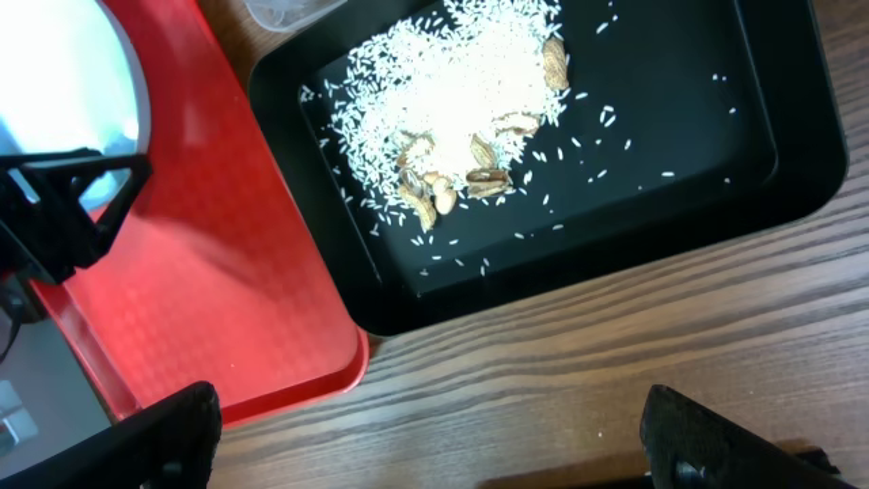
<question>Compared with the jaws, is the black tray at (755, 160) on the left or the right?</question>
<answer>Right</answer>
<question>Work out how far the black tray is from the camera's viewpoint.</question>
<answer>Approx. 23.4 cm</answer>
